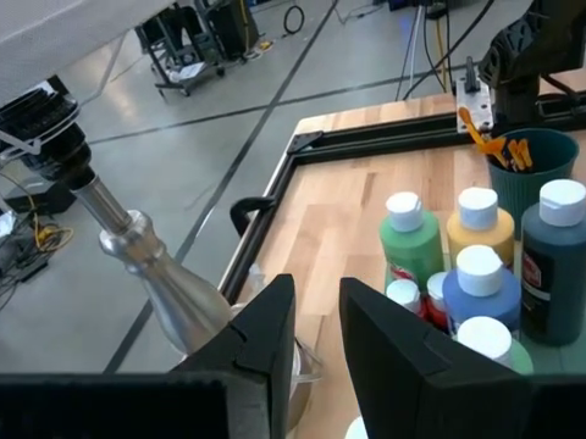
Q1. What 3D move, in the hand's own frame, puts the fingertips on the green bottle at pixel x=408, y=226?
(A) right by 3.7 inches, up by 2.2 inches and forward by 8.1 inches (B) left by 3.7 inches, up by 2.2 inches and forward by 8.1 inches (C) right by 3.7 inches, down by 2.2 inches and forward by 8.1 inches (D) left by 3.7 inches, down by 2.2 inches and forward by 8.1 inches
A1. C

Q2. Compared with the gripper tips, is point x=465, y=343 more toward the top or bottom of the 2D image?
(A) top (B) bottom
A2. B

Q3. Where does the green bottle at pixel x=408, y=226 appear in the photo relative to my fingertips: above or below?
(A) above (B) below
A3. A

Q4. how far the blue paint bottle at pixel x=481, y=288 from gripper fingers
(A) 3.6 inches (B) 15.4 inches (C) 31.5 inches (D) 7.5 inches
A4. D

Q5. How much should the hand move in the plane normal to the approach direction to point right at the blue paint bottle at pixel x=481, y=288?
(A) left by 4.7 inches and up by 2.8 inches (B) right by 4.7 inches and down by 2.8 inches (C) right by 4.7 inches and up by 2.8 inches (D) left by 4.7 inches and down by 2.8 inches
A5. B

